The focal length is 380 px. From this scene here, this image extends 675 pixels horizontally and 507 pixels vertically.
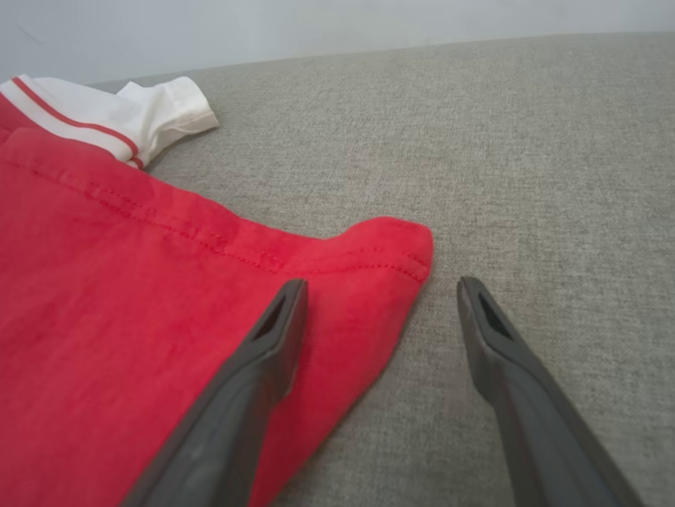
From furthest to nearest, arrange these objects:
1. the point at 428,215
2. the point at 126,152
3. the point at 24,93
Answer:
the point at 24,93 > the point at 126,152 > the point at 428,215

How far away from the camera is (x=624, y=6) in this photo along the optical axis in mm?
295

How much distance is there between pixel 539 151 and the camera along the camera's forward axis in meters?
0.14

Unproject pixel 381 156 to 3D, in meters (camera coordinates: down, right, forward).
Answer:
(-0.042, 0.019, 0.161)

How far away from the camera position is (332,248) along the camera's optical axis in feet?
0.40

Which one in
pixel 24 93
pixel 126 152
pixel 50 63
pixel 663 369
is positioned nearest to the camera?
pixel 663 369

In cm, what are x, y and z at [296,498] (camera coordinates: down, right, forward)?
(5.8, -0.9, 9.1)

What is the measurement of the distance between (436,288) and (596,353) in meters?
0.05

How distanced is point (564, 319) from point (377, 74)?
18.4 centimetres

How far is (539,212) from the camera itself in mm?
120

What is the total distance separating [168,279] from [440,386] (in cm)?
9.4

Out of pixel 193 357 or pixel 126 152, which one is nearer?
pixel 193 357

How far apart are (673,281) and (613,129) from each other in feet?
0.25

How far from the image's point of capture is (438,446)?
0.286 feet

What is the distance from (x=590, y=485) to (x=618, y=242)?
0.274ft

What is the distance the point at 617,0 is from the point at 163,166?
0.40 metres

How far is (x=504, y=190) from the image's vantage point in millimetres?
130

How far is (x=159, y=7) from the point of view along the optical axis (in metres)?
0.45

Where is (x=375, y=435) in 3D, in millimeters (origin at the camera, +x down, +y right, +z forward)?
(45, 10, 93)

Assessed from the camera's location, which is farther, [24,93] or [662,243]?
[24,93]

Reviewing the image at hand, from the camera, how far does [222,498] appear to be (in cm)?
6.2

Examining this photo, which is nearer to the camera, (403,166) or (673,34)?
(403,166)

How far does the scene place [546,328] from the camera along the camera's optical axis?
9.6 cm
